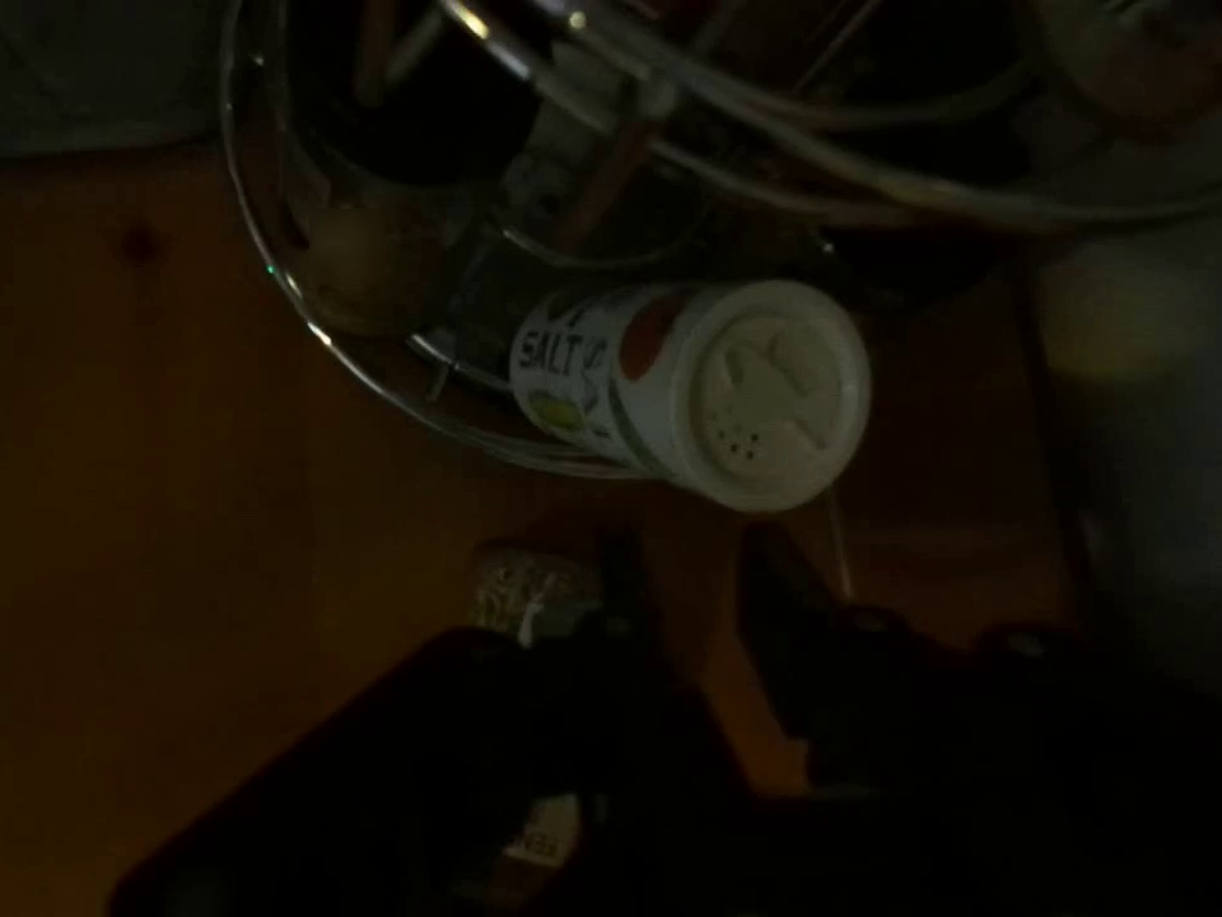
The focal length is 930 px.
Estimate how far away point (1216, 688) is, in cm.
28.5
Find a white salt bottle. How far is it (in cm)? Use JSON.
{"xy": [587, 371], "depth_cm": 18.7}
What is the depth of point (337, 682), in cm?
23.2
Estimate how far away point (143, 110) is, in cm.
24.4
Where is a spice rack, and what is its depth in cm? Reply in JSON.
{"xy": [421, 414], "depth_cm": 22.5}
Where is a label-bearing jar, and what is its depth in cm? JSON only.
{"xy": [536, 591], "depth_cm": 21.3}
